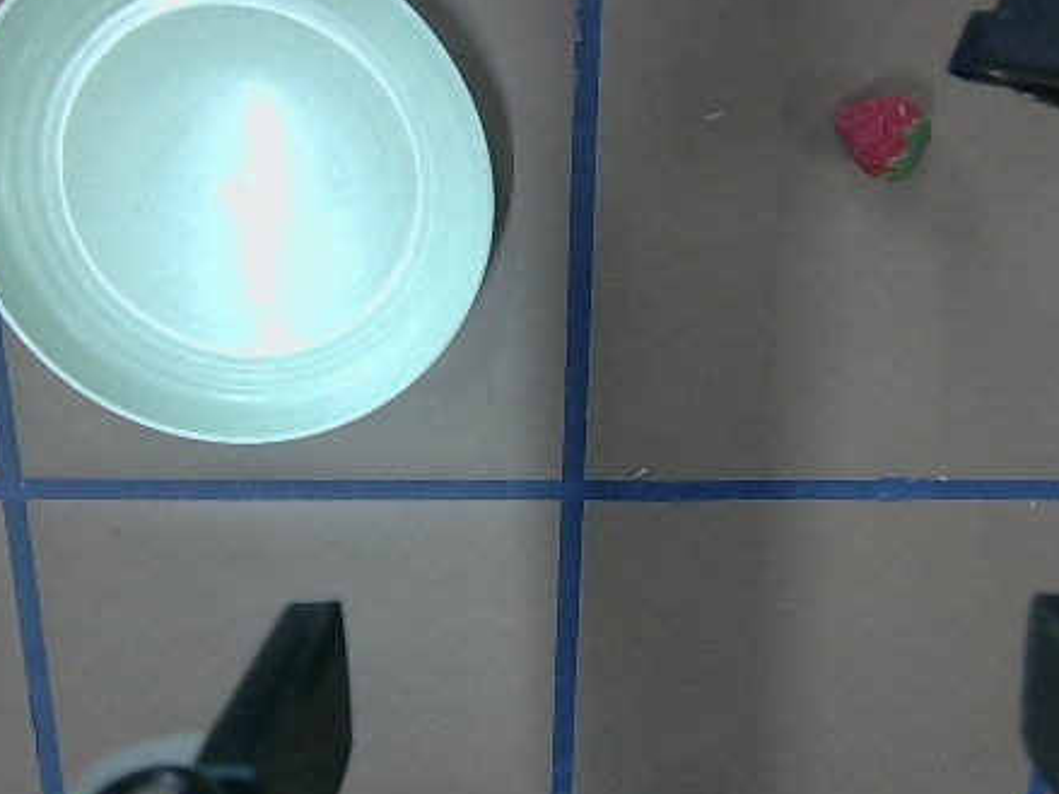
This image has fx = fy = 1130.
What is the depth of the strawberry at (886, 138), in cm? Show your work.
Actual size: about 3.2 cm
Opposite edges: (843, 138), (927, 138)
Apparent size = 927 - 843 = 84 px
Distance from the camera = focal length * actual size / apparent size = 1130 * 3.2 / 84 = 43.0 cm
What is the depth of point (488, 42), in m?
0.433
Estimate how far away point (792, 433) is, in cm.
49.3
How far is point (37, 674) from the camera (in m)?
0.506
